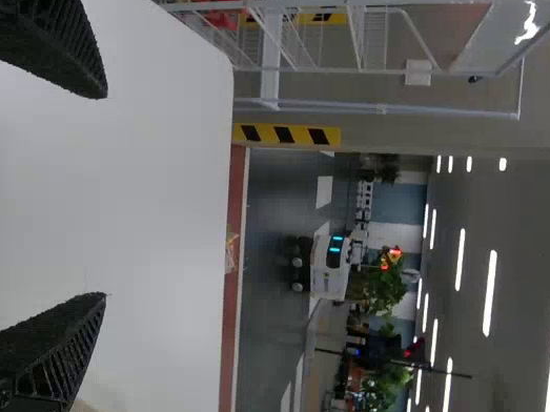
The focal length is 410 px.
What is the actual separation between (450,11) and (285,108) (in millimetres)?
919

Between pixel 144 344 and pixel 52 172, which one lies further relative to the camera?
pixel 144 344

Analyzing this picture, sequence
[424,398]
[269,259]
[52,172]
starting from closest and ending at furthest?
[52,172] < [269,259] < [424,398]

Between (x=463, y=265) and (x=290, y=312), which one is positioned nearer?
(x=290, y=312)

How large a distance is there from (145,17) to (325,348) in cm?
776.3

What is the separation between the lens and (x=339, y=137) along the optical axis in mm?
2152

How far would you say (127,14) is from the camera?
364 mm

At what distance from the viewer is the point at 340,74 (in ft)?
7.017

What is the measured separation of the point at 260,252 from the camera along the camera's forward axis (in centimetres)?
389.6

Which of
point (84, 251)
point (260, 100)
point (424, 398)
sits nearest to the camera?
point (84, 251)

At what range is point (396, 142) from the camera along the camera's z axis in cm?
208.1

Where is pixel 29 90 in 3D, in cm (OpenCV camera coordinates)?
(-16.5, -7.8, 27.1)

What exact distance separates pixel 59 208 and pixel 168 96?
0.628ft

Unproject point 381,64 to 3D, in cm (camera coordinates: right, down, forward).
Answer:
(53.5, -71.4, 206.7)

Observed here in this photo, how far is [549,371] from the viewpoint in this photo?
391.9 cm

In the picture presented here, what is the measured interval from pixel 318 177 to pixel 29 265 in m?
6.542

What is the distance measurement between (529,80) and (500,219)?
452.8 centimetres

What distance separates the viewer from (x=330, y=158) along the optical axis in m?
8.008

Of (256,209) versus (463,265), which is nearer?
(256,209)

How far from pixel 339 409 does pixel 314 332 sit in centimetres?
281.5

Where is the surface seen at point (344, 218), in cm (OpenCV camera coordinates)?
(180.4, 31.1, 1082.7)

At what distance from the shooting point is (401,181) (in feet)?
34.364

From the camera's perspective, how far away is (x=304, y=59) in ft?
7.208
